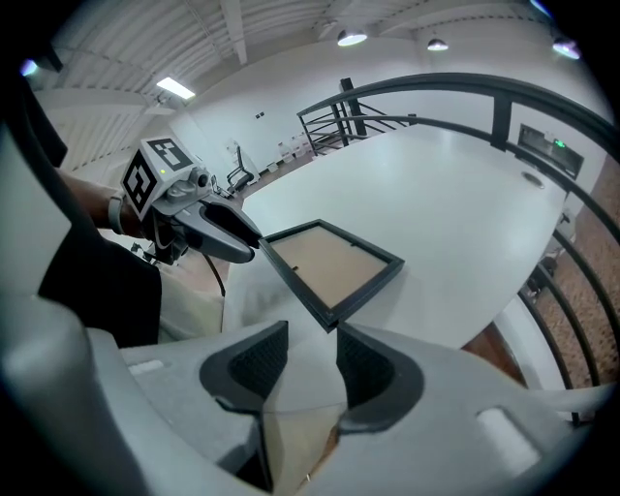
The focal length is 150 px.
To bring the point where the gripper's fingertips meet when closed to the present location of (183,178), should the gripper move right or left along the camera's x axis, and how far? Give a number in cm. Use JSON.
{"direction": "left", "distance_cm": 16.9}

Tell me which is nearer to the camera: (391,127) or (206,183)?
(206,183)

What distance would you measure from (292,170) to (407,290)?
336.5cm

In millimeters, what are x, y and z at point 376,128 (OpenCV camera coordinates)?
(1383, -2528, 2445)

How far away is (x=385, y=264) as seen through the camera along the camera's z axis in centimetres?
13.3

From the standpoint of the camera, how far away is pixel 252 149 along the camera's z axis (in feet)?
9.854

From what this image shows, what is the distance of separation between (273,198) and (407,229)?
0.359 m

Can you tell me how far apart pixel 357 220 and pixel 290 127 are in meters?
3.982

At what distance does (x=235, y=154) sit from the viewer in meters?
2.925

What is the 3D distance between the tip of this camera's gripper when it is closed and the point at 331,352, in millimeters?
60

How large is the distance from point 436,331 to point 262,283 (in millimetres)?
227

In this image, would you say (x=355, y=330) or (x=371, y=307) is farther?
(x=371, y=307)

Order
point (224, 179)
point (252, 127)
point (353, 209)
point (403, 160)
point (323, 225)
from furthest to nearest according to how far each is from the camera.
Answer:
1. point (224, 179)
2. point (252, 127)
3. point (403, 160)
4. point (353, 209)
5. point (323, 225)

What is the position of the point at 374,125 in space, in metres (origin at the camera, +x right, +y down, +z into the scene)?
(1.395, -2.691, 2.522)

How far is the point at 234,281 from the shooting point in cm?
24.9

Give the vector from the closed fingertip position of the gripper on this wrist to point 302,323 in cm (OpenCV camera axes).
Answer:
(-0.2, 3.3, 5.0)

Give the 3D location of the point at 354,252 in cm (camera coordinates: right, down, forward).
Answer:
(4.4, 0.5, 14.7)

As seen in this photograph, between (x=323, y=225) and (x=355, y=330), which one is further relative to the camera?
(x=323, y=225)

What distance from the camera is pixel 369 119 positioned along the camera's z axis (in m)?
0.824

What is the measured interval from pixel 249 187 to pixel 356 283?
12.683ft

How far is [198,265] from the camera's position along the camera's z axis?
219.1cm

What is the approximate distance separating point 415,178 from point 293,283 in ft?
0.958

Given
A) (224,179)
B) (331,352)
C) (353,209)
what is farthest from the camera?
(224,179)

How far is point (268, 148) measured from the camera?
3123 millimetres

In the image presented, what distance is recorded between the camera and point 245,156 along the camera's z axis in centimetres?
300.0

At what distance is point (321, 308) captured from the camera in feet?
0.347

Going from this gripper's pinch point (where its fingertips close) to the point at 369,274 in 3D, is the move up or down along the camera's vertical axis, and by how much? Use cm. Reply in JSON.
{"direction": "up", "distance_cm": 2.8}
